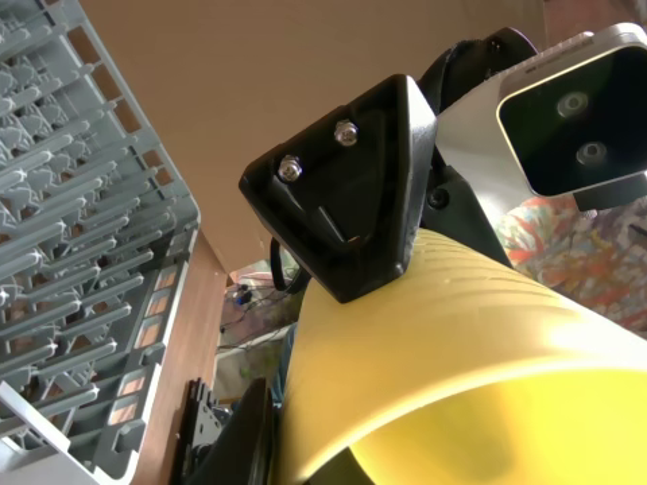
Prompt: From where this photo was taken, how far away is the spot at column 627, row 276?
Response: About 3.078 m.

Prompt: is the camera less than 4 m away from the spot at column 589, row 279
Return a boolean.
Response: true

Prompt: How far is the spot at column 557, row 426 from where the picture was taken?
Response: 0.102 m.

